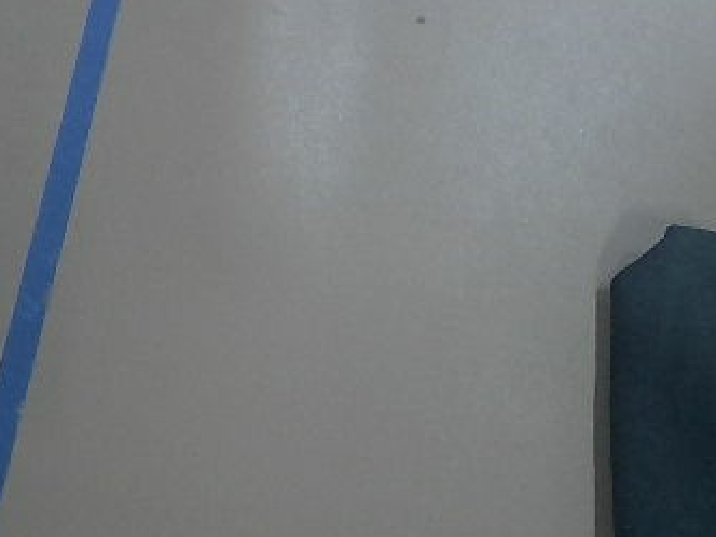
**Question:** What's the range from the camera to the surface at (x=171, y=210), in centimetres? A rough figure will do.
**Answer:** 35 cm

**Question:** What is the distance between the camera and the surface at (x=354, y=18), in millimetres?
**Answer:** 399 mm

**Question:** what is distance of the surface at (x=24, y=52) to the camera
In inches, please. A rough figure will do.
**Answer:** 14 in

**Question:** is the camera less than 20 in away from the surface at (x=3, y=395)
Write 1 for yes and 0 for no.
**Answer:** 1

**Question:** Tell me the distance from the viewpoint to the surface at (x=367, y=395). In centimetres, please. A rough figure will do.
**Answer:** 35 cm

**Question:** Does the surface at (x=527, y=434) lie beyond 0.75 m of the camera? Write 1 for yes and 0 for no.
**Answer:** 0

